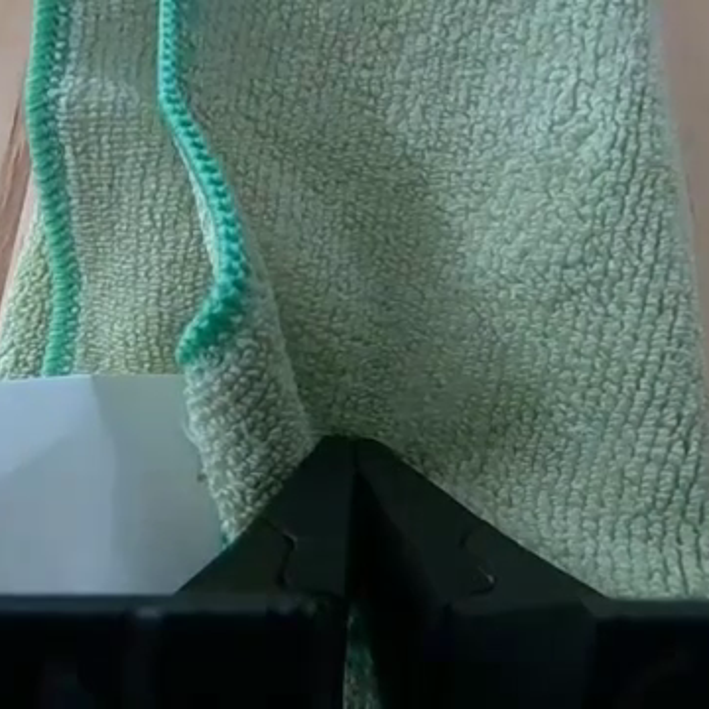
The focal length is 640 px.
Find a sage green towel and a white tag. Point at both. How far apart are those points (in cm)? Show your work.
Sage green towel: at (361, 229), depth ~ 12.4 cm
White tag: at (64, 509), depth ~ 10.8 cm
Gap in the image plane ~ 7.3 cm
Depth gap = 12.4 - 10.8 = 1.6 cm
Total distance = sqrt(gap in the image plane**2 + depth gap**2) = sqrt(7.3**2 + 1.6**2) = 7.5 cm
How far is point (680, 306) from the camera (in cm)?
10.8
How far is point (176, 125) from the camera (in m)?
0.125
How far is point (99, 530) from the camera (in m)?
0.106
